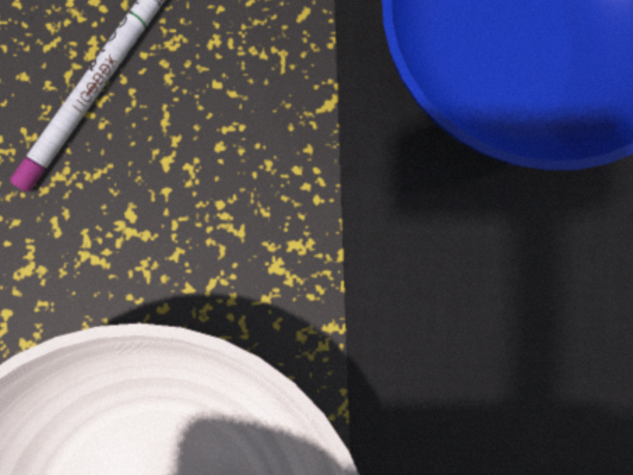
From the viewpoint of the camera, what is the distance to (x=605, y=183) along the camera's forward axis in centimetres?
17.3

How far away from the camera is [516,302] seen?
162 millimetres

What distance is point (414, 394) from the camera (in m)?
0.153

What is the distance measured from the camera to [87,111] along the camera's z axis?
0.510 ft

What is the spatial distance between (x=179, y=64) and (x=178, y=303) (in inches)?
3.43

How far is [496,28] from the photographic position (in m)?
0.174

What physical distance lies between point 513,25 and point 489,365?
4.85 inches

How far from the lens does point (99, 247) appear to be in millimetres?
148

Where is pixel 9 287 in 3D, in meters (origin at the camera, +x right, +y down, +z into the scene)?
(-0.106, 0.017, 0.142)

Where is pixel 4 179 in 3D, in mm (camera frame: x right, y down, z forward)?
(-110, -20, 148)

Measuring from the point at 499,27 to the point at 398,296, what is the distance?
106 mm

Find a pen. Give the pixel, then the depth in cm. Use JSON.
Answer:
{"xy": [98, 74], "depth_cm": 15.1}

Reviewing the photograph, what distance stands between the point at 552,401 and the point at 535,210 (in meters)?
0.067

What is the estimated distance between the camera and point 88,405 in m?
0.132

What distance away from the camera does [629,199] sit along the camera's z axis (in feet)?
0.569
